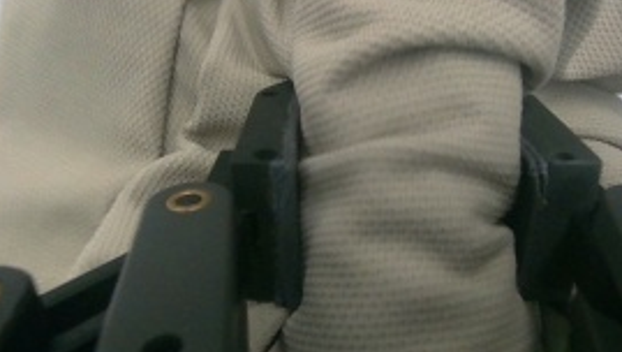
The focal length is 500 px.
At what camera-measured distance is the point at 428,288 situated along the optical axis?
7.7cm

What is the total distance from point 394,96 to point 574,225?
36 millimetres

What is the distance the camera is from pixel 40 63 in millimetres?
119

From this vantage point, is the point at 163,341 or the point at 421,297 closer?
the point at 163,341

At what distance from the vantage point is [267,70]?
0.352 ft

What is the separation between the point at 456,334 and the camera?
0.08m

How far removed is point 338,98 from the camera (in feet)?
0.27

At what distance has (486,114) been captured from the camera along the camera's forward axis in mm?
78

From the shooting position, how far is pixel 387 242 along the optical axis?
0.257ft

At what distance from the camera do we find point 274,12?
0.340 ft

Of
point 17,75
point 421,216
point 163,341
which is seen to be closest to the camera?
point 163,341

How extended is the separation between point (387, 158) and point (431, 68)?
0.053 ft

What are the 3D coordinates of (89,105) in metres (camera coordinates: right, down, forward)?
(-0.049, -0.016, 0.117)

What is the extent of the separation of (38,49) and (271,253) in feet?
0.26

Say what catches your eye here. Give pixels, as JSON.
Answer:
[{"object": "cloth", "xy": [412, 42]}]

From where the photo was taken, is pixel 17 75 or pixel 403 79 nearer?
pixel 403 79

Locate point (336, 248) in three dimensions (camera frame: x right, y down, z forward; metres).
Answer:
(0.004, 0.012, 0.080)
